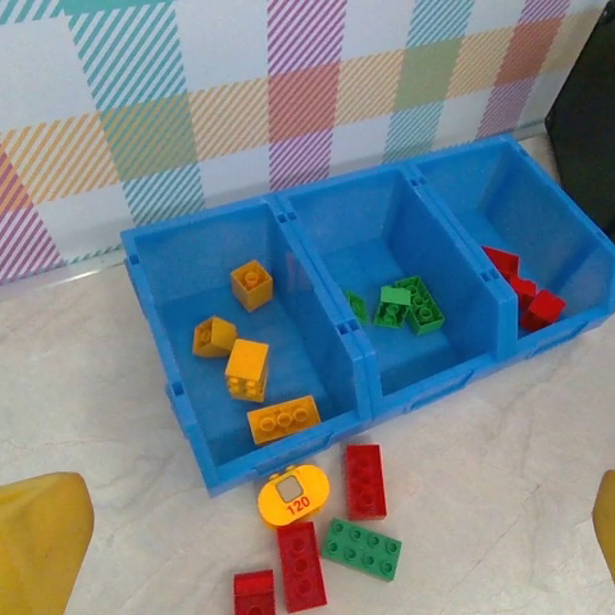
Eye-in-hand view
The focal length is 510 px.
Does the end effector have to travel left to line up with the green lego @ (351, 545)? no
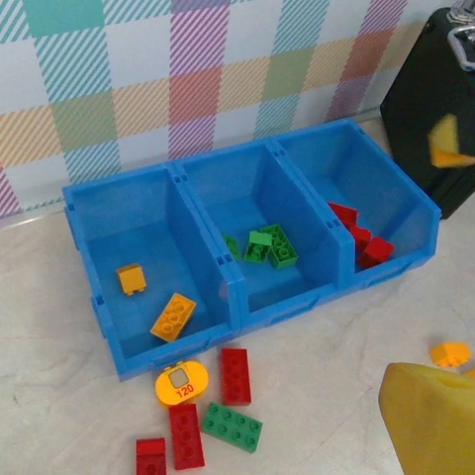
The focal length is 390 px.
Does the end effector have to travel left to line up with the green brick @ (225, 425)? no
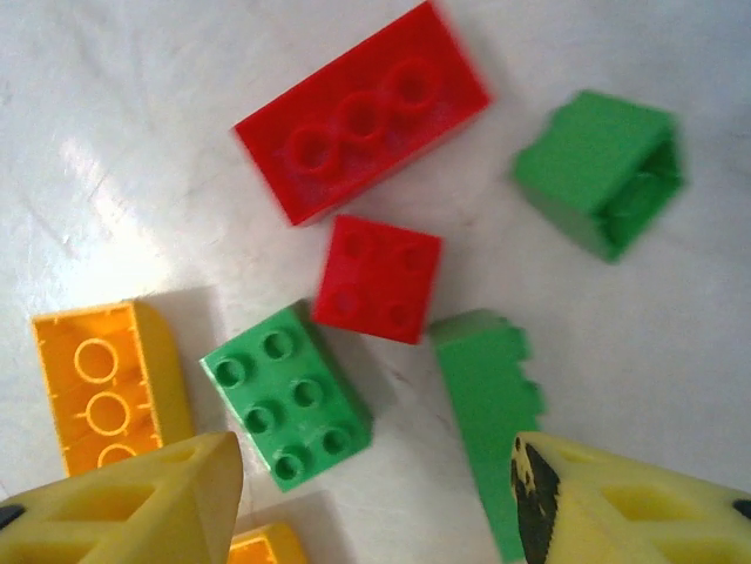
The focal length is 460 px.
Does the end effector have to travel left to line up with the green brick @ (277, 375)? yes
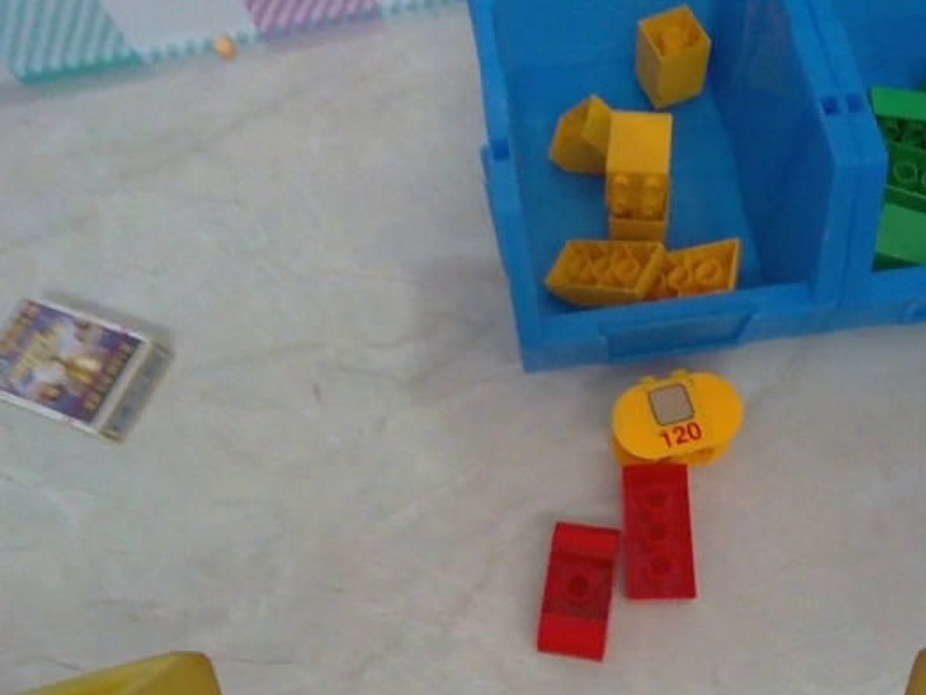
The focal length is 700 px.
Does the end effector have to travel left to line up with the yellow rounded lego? no
